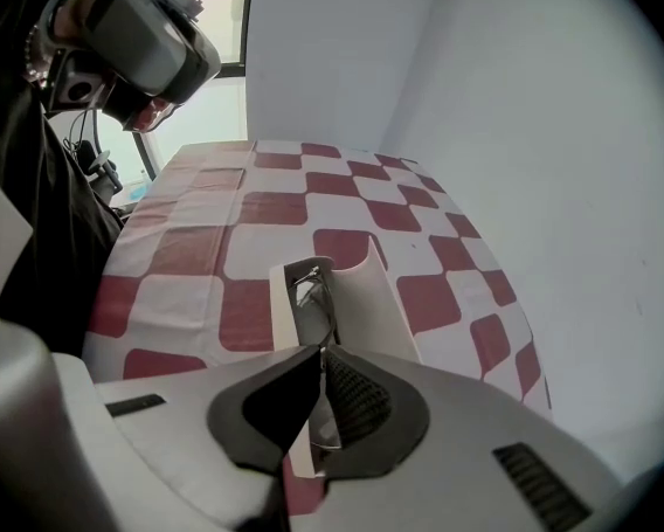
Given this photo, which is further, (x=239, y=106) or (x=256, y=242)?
(x=239, y=106)

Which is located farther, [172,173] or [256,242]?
[172,173]

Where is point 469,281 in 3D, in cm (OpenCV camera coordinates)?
(20.3, 2.4, 22.6)

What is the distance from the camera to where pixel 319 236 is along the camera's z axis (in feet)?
0.67

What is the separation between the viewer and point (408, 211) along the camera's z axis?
0.28 meters

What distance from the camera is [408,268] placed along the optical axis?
210mm

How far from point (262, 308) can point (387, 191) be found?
283mm

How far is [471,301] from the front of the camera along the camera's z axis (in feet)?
0.68

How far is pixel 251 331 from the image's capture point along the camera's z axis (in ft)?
0.44

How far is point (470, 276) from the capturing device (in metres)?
0.23

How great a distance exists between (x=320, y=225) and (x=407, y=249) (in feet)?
0.39

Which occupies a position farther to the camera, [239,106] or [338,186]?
[239,106]

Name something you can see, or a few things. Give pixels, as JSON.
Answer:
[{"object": "open glasses case", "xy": [364, 296]}]

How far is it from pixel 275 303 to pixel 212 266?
8.0cm

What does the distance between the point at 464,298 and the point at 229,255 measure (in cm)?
29.1

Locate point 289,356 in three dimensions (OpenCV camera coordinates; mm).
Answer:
(-24, 52, 94)

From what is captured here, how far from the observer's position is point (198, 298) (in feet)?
0.44

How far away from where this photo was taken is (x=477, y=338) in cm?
17.9
